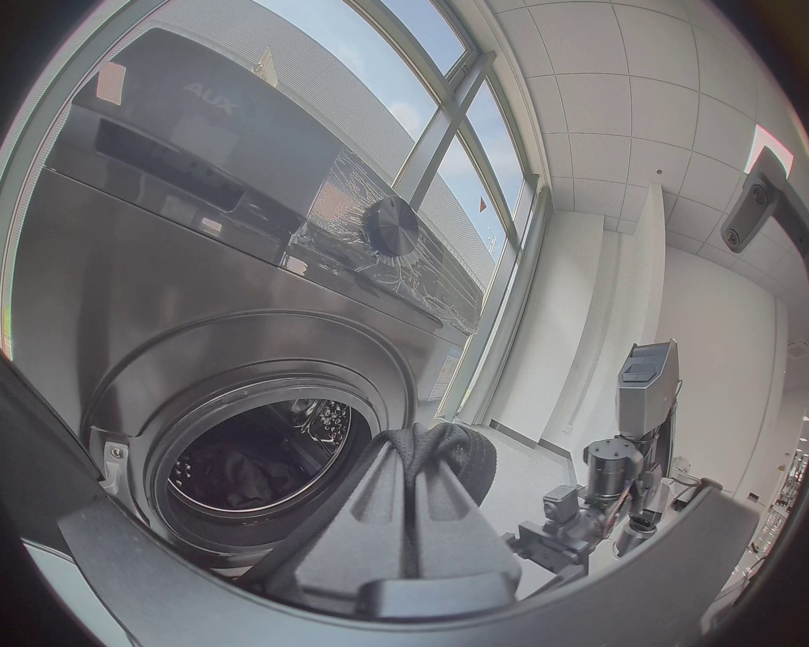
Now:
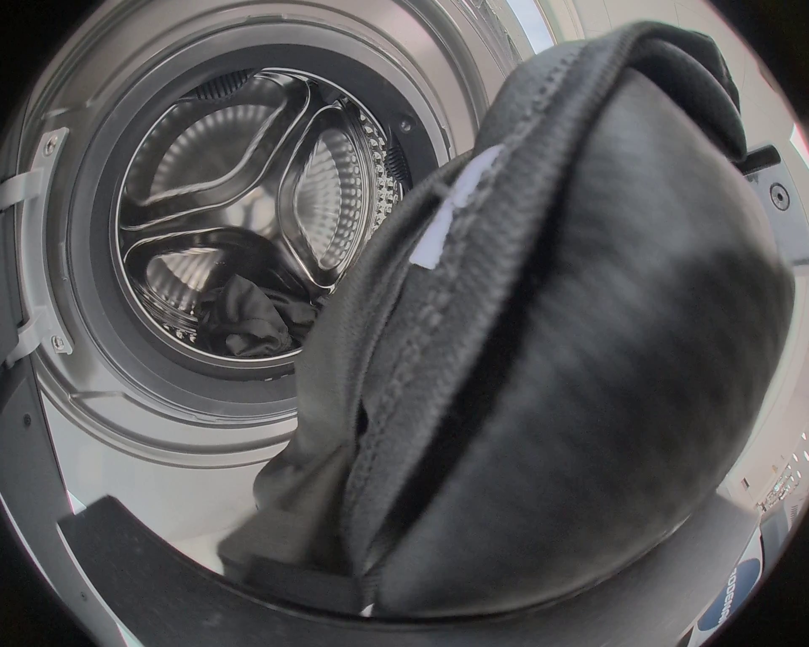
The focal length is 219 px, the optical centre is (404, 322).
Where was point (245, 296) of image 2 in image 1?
[238, 466]
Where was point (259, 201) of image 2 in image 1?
hidden
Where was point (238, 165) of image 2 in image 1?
hidden
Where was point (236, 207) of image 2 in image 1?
hidden
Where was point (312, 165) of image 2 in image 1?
hidden
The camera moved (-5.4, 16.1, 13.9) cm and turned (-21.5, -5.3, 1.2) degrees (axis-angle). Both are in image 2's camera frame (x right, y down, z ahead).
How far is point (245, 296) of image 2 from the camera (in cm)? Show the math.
In image 1: (238, 466)
Lens distortion: too large to triangulate
Depth ≈ 23.1 cm
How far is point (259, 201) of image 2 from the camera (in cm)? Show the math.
In image 1: hidden, so can't triangulate
Depth ≈ 29.2 cm
